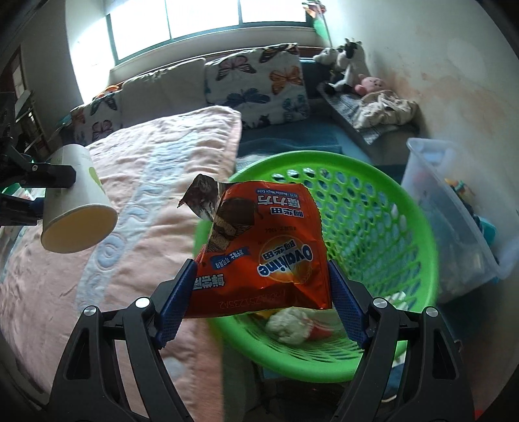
- In terms of the image's left and right, which way does the green lattice basket seen at (418, 253) go to reach the crinkly orange wrapper seen at (259, 253)?
= left
- Can you tell me if the crinkly orange wrapper seen at (259, 253) is too wide for a gripper that opens to 50 millimetres? (Y/N)
= Y
- compared to the green lattice basket seen at (418, 253), is the crinkly orange wrapper seen at (259, 253) farther from or closer to the camera?
= closer
